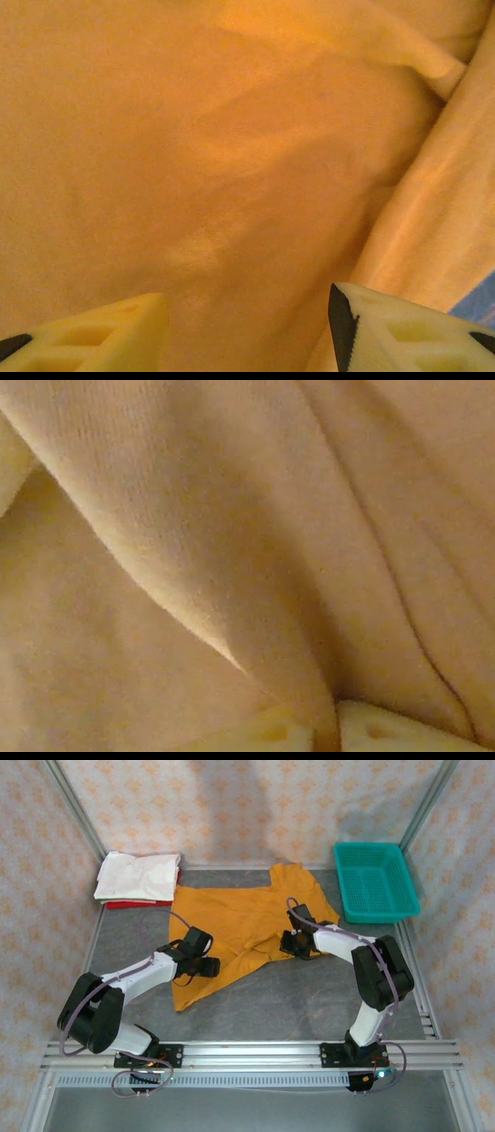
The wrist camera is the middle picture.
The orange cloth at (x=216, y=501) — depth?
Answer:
8.3 centimetres
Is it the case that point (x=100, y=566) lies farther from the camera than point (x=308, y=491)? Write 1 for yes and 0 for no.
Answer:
1
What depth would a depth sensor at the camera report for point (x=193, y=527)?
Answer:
8.2 centimetres
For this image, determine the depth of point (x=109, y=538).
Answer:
8.4 centimetres
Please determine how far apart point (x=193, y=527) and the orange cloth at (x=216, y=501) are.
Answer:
0.5 centimetres
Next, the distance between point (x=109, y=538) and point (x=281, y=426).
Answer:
2.9 centimetres
